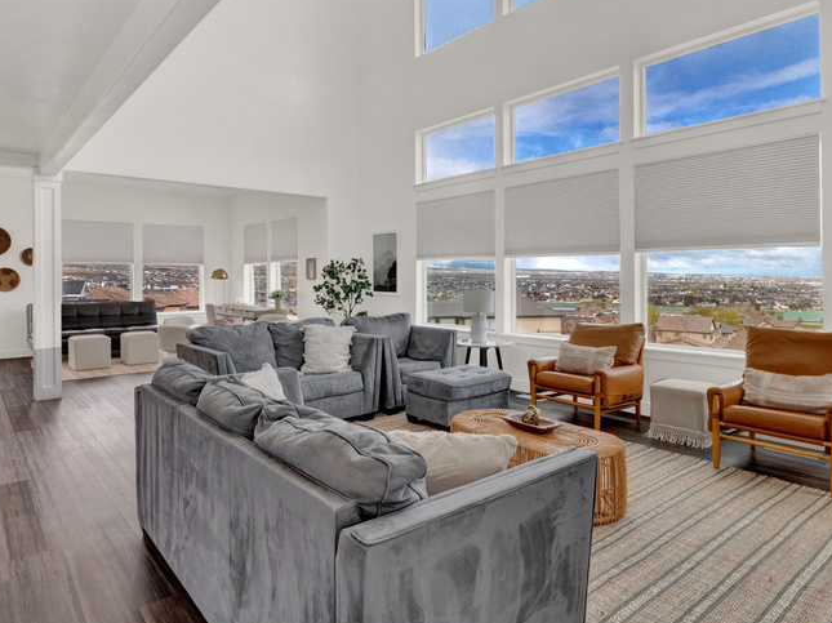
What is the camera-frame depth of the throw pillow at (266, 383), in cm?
292.0
